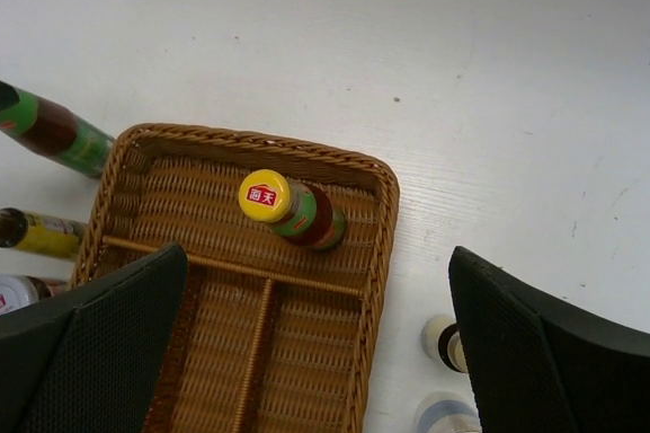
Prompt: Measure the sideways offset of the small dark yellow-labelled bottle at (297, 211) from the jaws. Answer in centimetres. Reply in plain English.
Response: 2.0 cm to the left to line up with the small dark yellow-labelled bottle at (297, 211).

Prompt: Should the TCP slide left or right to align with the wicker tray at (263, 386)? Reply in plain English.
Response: The wicker tray at (263, 386)? left.

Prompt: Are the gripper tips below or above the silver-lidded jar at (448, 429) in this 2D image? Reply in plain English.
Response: The gripper tips appear above the silver-lidded jar at (448, 429) in the 2D image.

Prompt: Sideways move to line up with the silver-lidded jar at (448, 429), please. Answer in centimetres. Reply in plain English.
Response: Something like 8.6 cm to the right.

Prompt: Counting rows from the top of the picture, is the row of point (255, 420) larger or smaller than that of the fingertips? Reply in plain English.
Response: The row number is larger for point (255, 420).

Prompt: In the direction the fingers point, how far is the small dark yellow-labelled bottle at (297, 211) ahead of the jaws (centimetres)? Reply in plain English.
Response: It's 10.7 cm.

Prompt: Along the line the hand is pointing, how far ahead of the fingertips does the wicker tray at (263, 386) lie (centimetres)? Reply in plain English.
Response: About 5.5 cm.

